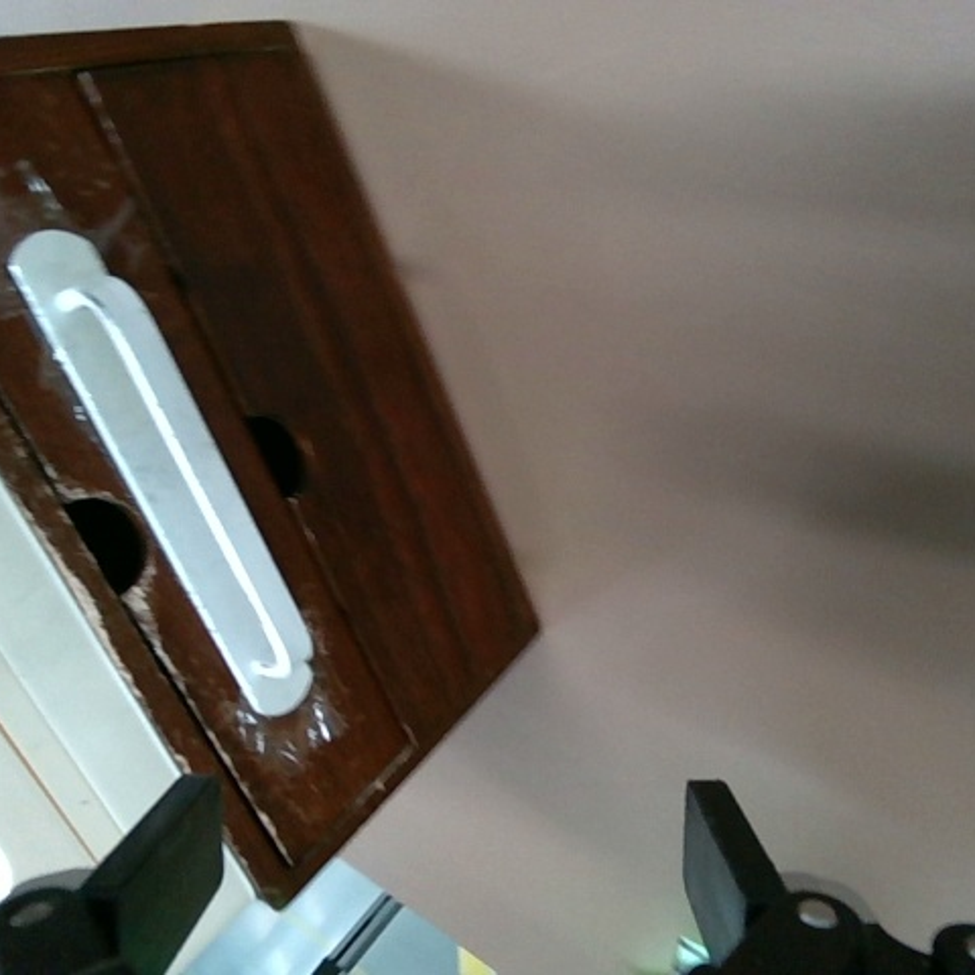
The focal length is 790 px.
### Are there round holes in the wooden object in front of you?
Yes, two are visible

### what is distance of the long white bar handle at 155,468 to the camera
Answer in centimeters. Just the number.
29.9

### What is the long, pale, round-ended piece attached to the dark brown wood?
A handle

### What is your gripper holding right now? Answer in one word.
Nothing

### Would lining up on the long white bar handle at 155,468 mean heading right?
no

